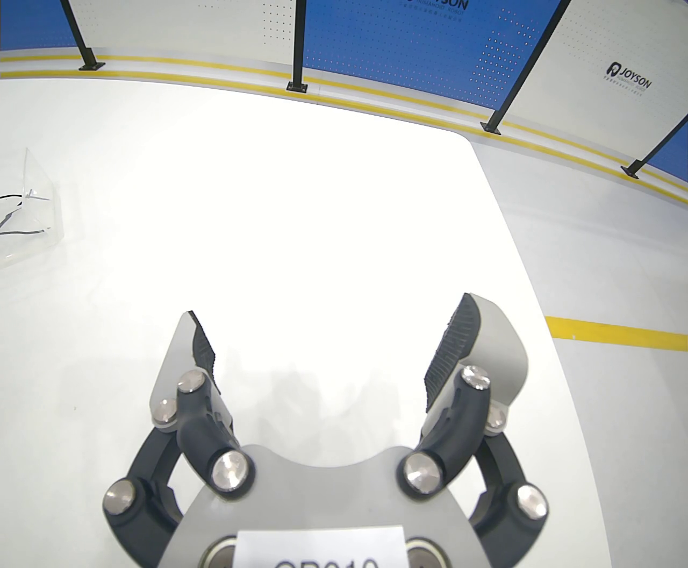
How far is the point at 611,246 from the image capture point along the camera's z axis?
1305 mm

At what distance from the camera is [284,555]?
0.045m

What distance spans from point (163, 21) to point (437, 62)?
1.519m

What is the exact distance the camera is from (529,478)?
164 mm

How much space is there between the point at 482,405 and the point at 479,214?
0.306m

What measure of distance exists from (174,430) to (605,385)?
1390 millimetres

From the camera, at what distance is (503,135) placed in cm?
167.1

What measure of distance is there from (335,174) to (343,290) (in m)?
0.173

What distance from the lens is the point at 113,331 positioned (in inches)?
7.58

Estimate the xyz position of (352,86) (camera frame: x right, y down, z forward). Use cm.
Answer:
(11.9, -118.8, 150.0)

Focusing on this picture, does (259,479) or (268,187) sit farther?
(268,187)

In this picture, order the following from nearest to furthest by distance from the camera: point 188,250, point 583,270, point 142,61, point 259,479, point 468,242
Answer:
point 259,479
point 188,250
point 468,242
point 583,270
point 142,61

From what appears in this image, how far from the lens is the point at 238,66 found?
1.442 metres

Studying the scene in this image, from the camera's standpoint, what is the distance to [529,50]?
1.317 meters

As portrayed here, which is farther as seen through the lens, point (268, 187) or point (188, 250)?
point (268, 187)

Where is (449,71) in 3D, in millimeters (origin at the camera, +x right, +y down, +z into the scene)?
(684, -1252, 1421)

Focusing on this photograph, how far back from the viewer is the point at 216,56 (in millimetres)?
1401
